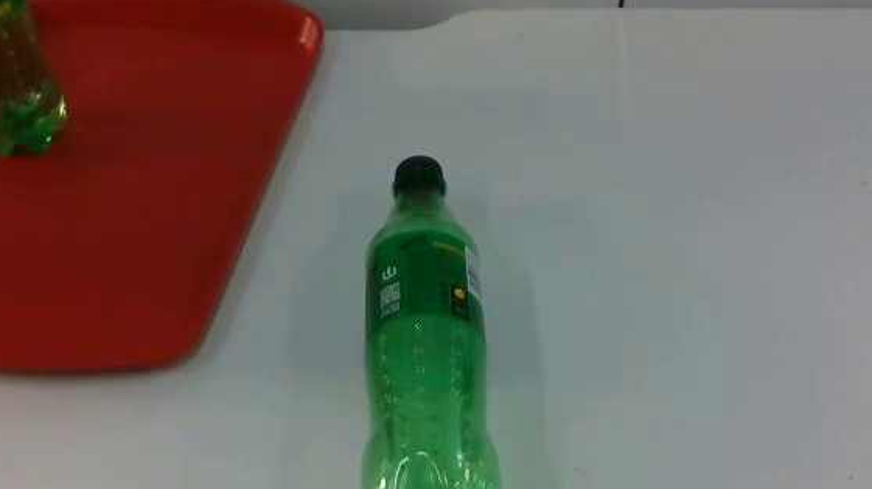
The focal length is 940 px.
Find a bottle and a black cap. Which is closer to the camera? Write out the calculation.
Bottle: pixel (431, 466), depth ≈ 41.8 cm
Black cap: pixel (417, 173), depth ≈ 54.6 cm
Comparison: 41.8 < 54.6
Closer: bottle
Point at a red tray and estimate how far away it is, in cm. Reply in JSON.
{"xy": [86, 256], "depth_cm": 57.6}
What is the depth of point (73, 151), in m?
0.644
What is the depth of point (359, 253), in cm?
56.6
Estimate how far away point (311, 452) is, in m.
0.475
